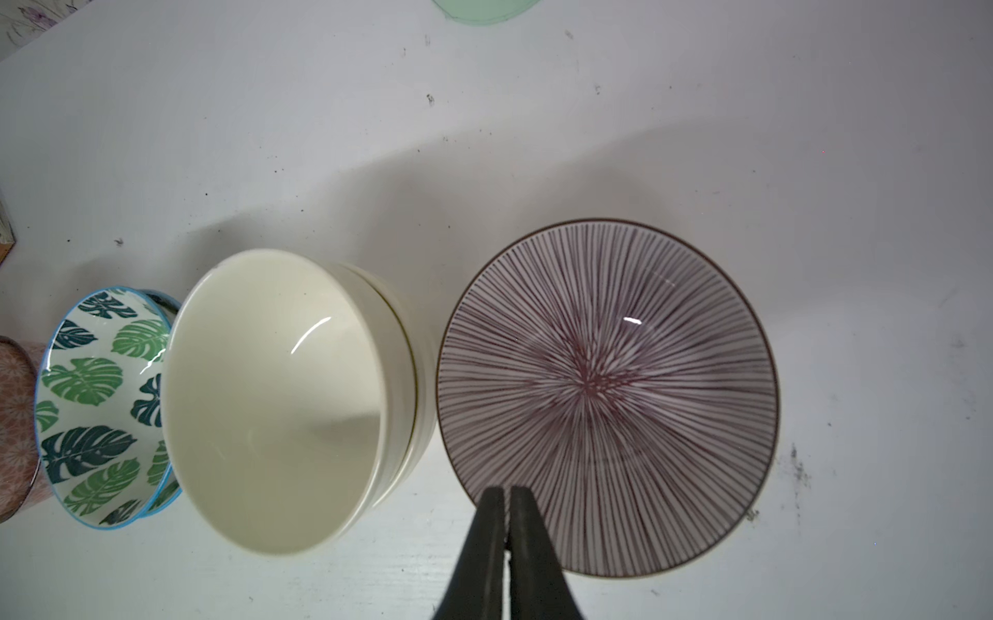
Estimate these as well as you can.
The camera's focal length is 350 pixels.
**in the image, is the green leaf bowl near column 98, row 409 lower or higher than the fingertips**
The green leaf bowl near column 98, row 409 is higher in the image.

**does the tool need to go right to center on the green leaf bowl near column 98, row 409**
no

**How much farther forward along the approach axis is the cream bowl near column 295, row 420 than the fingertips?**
The forward distance from the fingertips along the gripper's axis to the cream bowl near column 295, row 420 is 7.6cm.

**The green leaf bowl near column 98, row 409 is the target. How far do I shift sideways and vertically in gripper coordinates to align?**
The in-plane displacement from the gripper axis to the green leaf bowl near column 98, row 409 amounts to 25.9cm to the left and 6.7cm down.

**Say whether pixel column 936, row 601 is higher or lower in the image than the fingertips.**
Pixel column 936, row 601 is lower in the image.

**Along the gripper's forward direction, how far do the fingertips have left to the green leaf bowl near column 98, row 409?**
The forward offset of the green leaf bowl near column 98, row 409 from the gripper's fingertips along the approach axis is 10.7cm.

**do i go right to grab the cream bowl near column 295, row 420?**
no

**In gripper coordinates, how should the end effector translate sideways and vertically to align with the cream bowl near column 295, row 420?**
Aligning the claw with the cream bowl near column 295, row 420 in gripper coordinates takes 10.9cm to the left and 4.4cm down.

